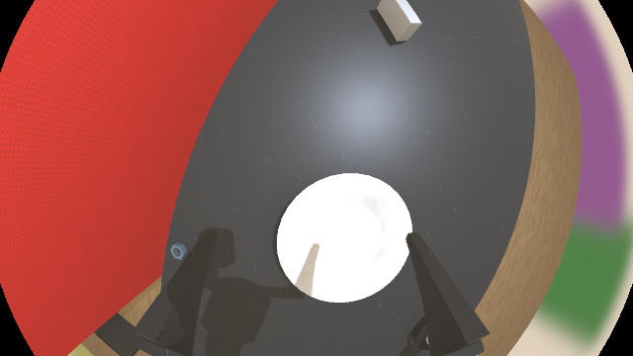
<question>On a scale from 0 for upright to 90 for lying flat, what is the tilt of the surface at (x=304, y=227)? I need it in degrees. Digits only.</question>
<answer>64</answer>
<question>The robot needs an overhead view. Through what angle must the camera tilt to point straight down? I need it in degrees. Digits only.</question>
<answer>5</answer>
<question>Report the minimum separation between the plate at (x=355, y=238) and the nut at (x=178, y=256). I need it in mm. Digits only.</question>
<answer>127</answer>
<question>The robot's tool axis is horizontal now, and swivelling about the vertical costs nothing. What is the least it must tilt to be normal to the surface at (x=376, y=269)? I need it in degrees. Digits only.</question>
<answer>64</answer>
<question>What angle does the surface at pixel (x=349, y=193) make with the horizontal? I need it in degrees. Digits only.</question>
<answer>26</answer>
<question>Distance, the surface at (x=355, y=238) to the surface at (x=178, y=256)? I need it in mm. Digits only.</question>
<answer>228</answer>
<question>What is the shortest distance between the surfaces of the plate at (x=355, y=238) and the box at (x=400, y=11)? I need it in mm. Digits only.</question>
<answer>196</answer>
